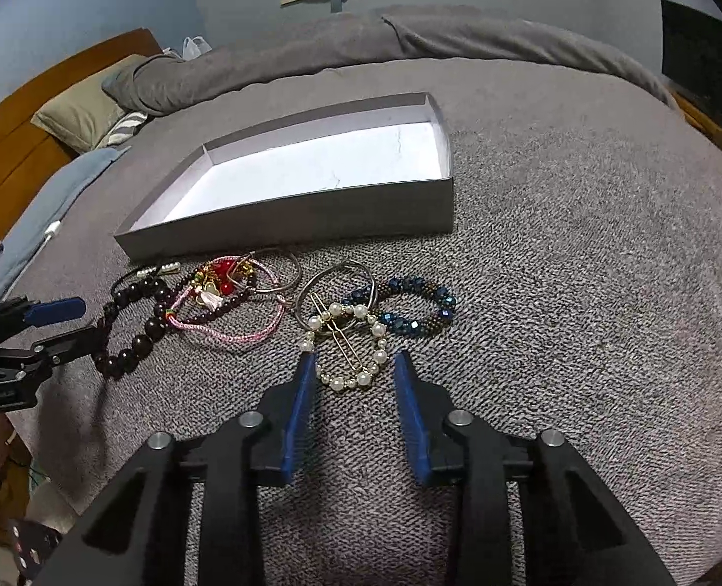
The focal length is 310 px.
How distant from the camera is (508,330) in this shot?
13.1 cm

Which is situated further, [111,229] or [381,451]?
[111,229]

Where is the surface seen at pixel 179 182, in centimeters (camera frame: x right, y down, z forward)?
(-21.5, -13.2, 30.4)

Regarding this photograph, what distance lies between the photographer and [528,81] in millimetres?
382

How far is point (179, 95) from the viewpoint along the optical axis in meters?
0.75

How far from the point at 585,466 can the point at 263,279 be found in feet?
0.61

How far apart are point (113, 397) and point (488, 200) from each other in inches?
11.34

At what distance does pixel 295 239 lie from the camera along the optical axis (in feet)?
0.64

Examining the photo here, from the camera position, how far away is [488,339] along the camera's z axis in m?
0.13

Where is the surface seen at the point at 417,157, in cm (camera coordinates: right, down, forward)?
(4.9, -11.5, 24.1)

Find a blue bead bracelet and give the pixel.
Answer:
(411, 309)

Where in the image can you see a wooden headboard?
(16,144)

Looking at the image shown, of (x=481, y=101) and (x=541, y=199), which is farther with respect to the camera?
(x=481, y=101)

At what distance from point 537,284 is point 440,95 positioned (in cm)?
35.0

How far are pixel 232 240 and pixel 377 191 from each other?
0.358 ft

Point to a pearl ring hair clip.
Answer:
(351, 344)

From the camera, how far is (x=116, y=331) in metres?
0.18

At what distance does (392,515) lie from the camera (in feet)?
0.34

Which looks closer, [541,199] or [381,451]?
[381,451]

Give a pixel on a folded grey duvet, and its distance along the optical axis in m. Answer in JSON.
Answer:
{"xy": [406, 44], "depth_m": 0.547}

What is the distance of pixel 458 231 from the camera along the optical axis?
17.5 cm
